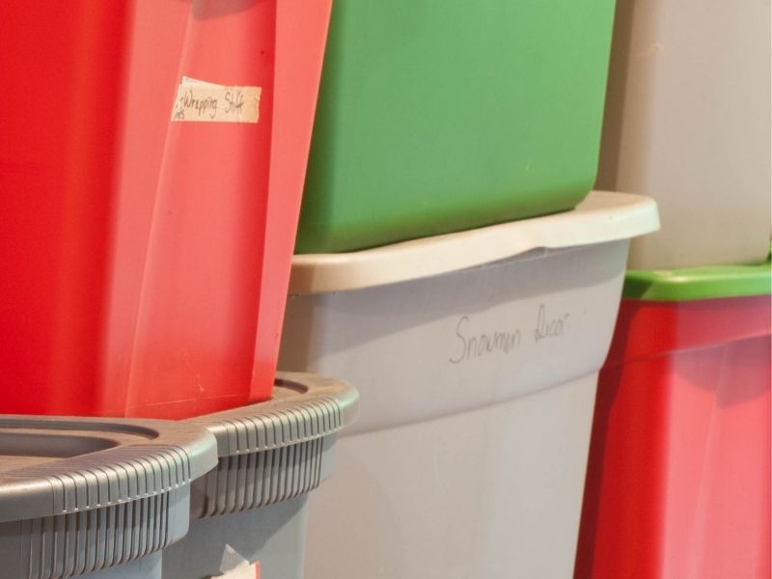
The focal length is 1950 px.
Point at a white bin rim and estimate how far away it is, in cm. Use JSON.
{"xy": [475, 246], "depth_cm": 238.6}
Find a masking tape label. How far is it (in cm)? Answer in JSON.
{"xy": [215, 102], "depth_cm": 197.5}
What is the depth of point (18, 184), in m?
1.86
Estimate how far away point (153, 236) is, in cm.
194.1
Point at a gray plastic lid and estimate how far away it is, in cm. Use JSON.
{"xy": [286, 415], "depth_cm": 198.7}
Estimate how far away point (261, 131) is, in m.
2.03
